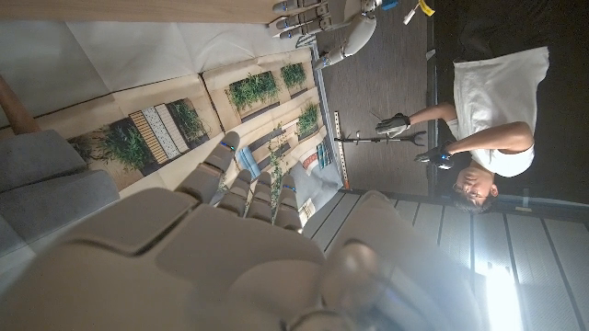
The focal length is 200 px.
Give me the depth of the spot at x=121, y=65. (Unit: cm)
Approx. 47cm.

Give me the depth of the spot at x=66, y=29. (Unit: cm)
Approx. 41cm.

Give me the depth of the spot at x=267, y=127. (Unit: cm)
Approx. 84cm.

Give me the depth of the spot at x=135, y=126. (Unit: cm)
Approx. 48cm.

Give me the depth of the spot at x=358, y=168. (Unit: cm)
Approx. 246cm.

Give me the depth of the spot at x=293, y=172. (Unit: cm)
Approx. 96cm.

